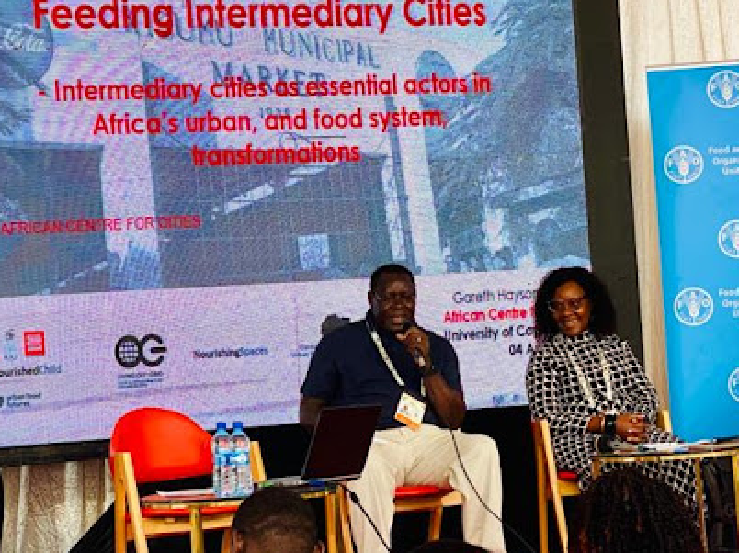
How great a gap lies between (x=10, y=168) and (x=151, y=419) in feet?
3.68

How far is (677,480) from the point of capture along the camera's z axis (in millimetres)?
6285

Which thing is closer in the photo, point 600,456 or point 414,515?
point 600,456

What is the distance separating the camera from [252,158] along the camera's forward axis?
21.7ft

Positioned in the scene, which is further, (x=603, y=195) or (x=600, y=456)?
(x=603, y=195)

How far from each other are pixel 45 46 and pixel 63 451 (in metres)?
1.50

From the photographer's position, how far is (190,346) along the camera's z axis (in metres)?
6.47

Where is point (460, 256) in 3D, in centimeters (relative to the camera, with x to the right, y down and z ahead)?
(36, -8, 676)

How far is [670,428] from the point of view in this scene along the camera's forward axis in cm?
666

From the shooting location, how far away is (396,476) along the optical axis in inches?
239

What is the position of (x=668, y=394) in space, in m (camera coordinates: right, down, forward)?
(1.23, 0.48, 7.00)

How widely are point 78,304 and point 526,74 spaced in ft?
6.55

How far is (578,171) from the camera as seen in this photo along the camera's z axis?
688cm

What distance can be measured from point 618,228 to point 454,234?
692mm

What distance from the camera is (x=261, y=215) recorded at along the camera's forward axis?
260 inches

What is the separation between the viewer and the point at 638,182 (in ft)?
23.7

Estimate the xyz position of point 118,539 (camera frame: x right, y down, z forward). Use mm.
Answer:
(-825, 865, 5673)

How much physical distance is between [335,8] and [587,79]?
1.07 metres

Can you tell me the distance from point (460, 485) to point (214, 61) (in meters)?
1.90

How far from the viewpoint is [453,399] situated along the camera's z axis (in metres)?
6.19
